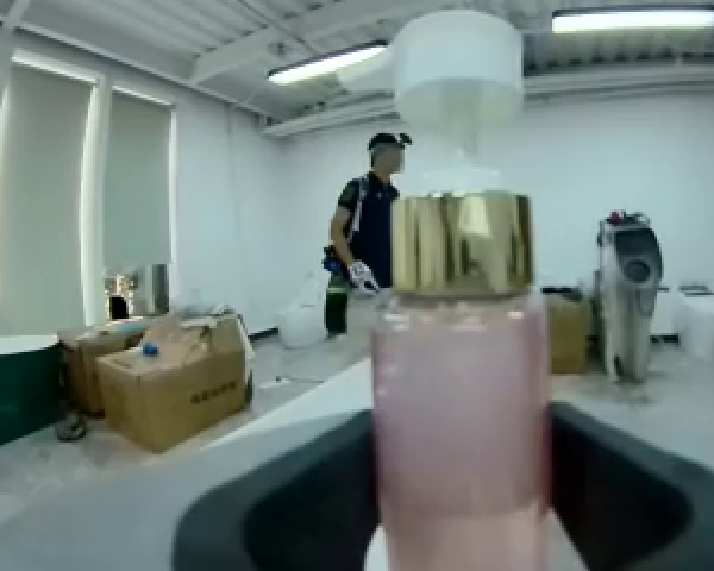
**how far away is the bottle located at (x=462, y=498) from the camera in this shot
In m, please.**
The bottle located at (x=462, y=498) is at a depth of 0.08 m.

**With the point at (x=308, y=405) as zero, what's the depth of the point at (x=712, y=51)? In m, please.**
The point at (x=712, y=51) sits deeper in the scene than the point at (x=308, y=405), by 0.50 m.

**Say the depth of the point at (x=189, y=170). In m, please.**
Along the camera's viewing axis, the point at (x=189, y=170) is 3.24 m out.

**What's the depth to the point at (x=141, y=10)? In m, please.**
From where the picture was taken, the point at (x=141, y=10) is about 1.99 m away.

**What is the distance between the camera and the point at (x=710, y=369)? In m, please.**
Looking through the camera, the point at (x=710, y=369) is about 1.74 m away.

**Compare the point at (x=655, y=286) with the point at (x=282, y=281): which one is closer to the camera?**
From the camera's viewpoint, the closer of the point at (x=655, y=286) and the point at (x=282, y=281) is the point at (x=655, y=286).

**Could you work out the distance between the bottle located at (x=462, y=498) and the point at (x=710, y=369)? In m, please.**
The segment joining the bottle located at (x=462, y=498) and the point at (x=710, y=369) has a length of 2.96 m.

